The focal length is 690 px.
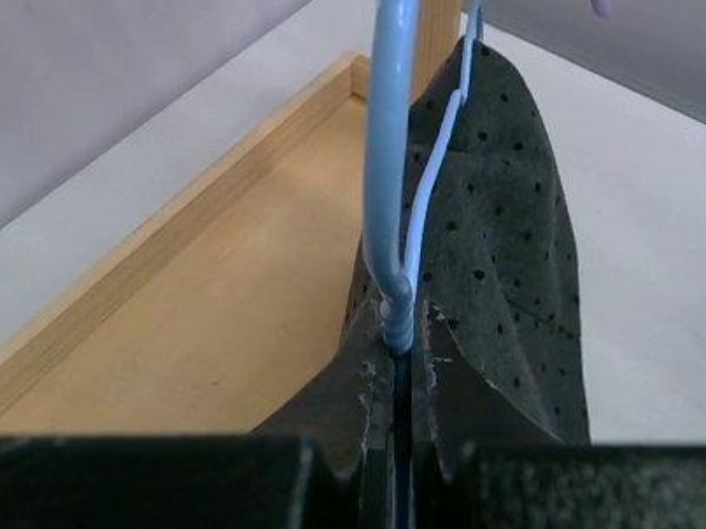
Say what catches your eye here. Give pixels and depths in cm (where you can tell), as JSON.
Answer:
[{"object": "skirt", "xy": [519, 247], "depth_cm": 29.5}, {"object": "hanger", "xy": [396, 125]}]

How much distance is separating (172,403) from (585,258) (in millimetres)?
383

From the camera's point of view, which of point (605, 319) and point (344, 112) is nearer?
point (605, 319)

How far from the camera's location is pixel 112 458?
0.036 meters

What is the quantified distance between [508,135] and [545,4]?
60.5 centimetres

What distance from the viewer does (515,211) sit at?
0.977ft

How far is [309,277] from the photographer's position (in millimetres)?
624

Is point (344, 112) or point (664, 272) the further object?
point (344, 112)

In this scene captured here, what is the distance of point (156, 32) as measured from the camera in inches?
27.80

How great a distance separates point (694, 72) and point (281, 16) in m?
0.496

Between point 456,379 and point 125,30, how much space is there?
0.669 m

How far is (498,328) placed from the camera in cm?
27.0

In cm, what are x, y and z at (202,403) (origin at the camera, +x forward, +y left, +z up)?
(56.5, 12.0, -11.0)

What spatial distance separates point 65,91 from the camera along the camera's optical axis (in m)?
0.661

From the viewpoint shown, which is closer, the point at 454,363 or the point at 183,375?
the point at 454,363

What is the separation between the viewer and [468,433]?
0.079 metres

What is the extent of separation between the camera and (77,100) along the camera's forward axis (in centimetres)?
67.7

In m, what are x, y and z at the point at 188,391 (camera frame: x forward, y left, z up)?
(0.572, 0.133, -0.101)
